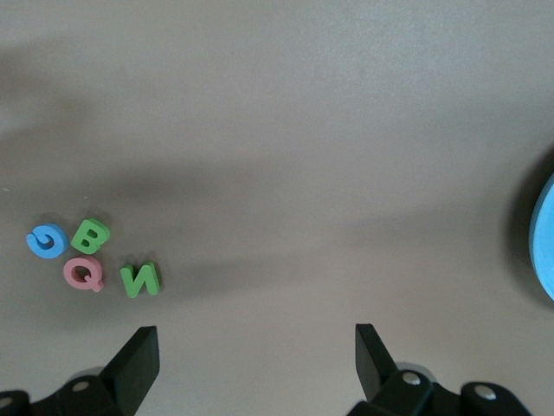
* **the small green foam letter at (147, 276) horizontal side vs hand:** Left.
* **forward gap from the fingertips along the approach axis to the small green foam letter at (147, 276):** 5.7 inches.
